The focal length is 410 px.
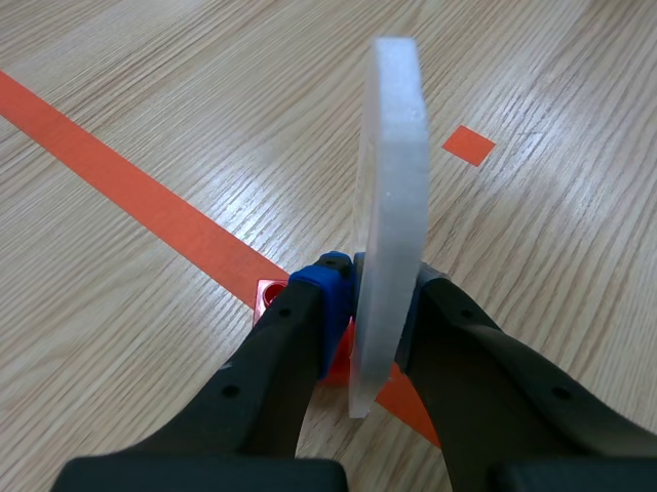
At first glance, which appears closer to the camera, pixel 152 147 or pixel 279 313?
pixel 279 313

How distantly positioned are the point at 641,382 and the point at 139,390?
17.7 centimetres

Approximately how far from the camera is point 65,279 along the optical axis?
164 mm

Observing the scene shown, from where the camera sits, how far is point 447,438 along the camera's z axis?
9.4 cm

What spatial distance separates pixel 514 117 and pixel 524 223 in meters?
0.065

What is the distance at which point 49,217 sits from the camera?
17.9 cm

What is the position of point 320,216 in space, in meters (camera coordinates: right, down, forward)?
(-0.005, -0.016, 0.175)

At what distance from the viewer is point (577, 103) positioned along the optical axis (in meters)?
0.205

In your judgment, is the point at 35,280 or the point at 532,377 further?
the point at 35,280

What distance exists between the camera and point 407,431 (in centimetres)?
13.3

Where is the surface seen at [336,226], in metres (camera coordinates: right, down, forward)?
(0.002, -0.012, 0.173)

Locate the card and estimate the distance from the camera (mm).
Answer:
(392, 227), 71 mm

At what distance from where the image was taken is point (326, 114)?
0.205 metres

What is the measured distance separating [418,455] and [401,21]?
23.5cm

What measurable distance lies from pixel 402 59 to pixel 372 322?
0.176ft

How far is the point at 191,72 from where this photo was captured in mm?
224

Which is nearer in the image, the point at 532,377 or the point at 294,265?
the point at 532,377

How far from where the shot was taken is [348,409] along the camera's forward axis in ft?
0.450

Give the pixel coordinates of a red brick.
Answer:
[269,298]
